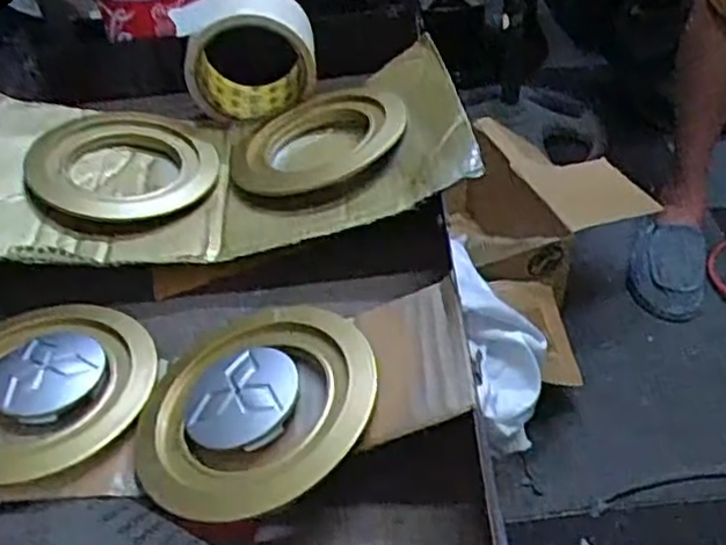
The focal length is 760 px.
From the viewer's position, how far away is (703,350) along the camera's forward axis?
1.193 m

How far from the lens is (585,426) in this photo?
3.562 ft

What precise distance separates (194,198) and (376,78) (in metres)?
0.157

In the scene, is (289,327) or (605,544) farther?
(605,544)

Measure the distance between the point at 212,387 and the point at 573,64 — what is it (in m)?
1.683

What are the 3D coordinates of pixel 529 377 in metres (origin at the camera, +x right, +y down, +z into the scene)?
(0.144, 0.091, 0.658)

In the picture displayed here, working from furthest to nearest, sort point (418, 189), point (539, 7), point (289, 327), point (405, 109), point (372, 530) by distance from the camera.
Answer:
point (539, 7) > point (405, 109) > point (418, 189) > point (289, 327) > point (372, 530)

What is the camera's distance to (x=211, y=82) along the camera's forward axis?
0.565 meters

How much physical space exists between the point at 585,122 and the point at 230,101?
1.176 metres

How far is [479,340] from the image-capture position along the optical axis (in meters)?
0.645

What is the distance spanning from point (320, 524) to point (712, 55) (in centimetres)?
108.5

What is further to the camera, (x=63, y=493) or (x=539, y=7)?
(x=539, y=7)

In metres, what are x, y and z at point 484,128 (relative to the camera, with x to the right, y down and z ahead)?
(0.204, -0.244, 1.283)

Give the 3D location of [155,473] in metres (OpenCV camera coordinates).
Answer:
(-0.093, 0.090, 0.341)

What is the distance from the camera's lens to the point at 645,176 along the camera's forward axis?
152.2cm

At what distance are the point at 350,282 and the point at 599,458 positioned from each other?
0.742 m

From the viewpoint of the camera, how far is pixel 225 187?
19.51 inches

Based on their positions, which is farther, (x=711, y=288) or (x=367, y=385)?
(x=711, y=288)

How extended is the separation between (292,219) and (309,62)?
13.5cm

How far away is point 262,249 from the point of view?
0.445 meters

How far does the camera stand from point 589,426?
1088 millimetres

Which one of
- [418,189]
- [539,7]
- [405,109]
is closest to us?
[418,189]

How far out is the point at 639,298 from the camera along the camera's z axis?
124.8 cm
